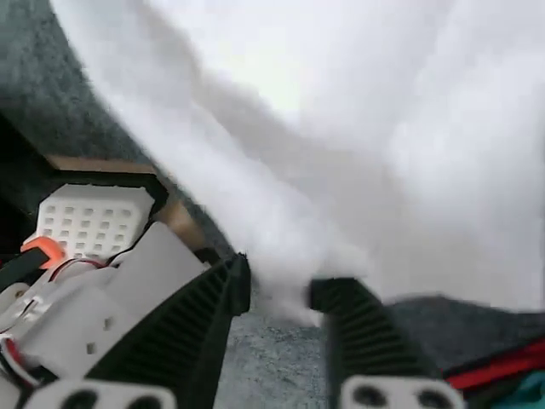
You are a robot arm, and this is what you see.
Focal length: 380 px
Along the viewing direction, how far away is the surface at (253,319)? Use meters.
0.242 meters
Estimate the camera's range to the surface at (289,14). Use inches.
5.6 inches
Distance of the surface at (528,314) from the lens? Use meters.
0.198 meters
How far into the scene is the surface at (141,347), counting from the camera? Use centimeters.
8.6 centimeters
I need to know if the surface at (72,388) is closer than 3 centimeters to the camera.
no
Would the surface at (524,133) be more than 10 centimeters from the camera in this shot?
yes
